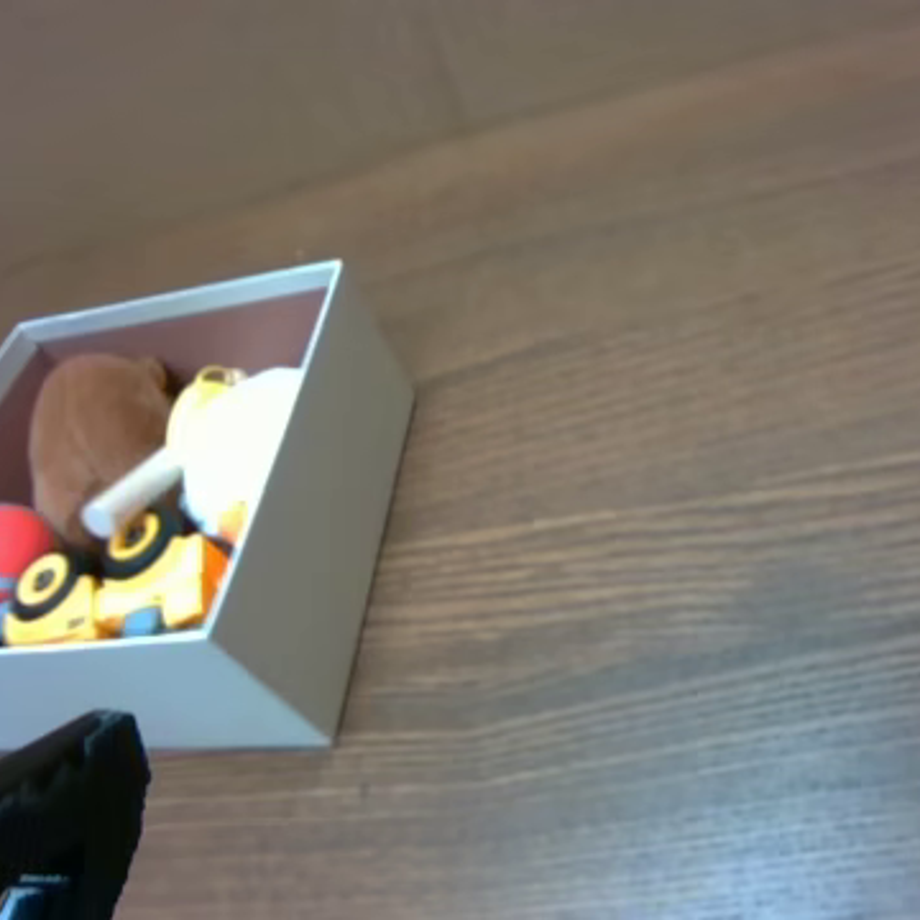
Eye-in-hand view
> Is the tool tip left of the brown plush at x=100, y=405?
No
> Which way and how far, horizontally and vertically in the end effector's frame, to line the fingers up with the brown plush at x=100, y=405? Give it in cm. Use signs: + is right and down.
(-19.7, 6.4)
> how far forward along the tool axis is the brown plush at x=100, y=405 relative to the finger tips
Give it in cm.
28.0
